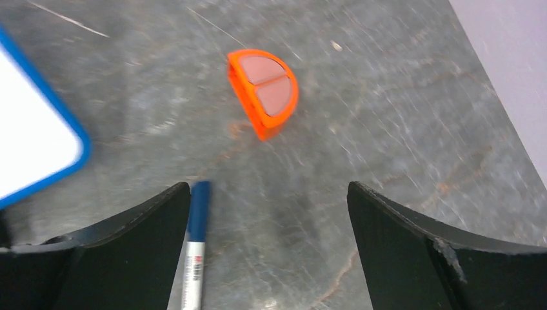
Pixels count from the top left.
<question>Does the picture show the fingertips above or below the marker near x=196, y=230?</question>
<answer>above</answer>
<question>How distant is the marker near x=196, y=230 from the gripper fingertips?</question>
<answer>around 7.0 cm</answer>
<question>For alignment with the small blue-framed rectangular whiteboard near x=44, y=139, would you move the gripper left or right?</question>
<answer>left</answer>
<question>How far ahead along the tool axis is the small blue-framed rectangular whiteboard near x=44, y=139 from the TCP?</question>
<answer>around 2.8 cm</answer>
